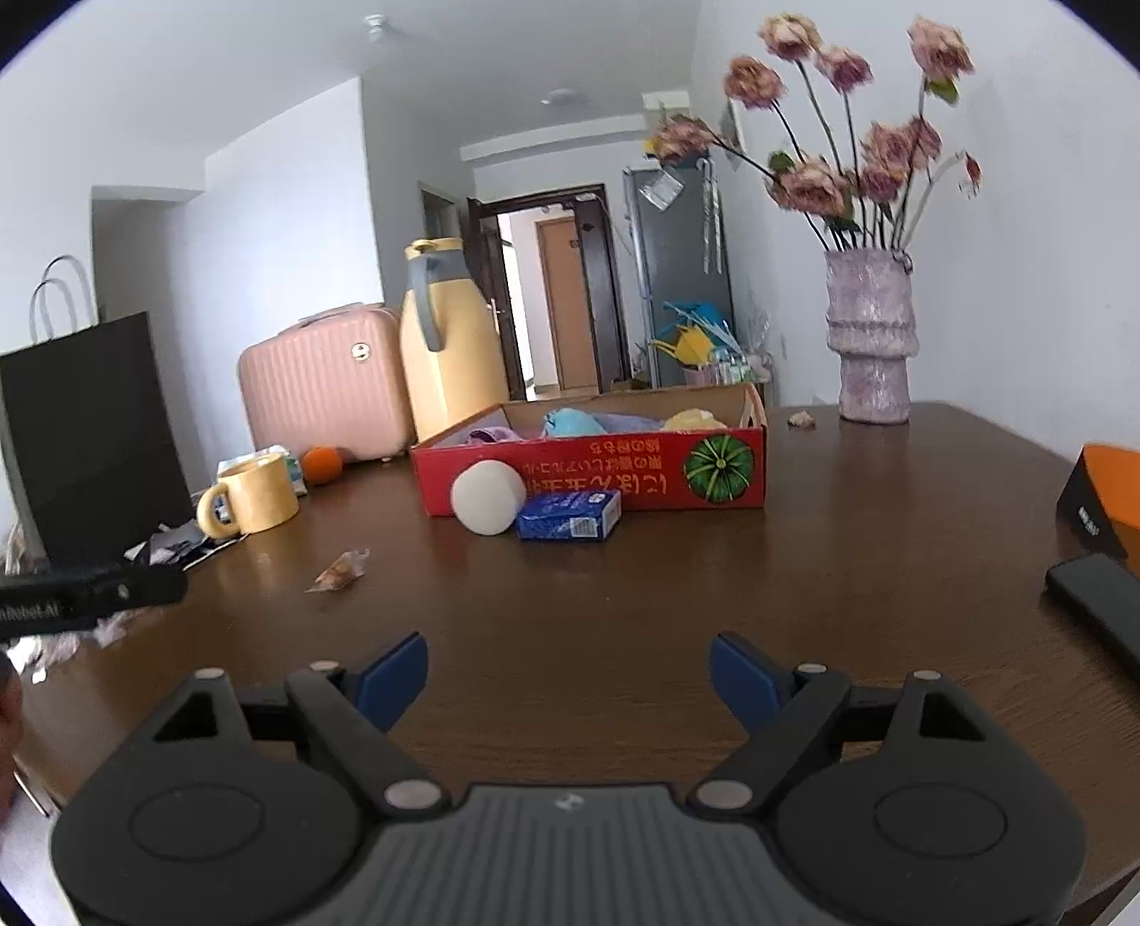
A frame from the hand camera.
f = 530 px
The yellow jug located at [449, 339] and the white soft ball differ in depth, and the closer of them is the white soft ball.
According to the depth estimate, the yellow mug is 0.562m from the camera.
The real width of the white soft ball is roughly 0.063m.
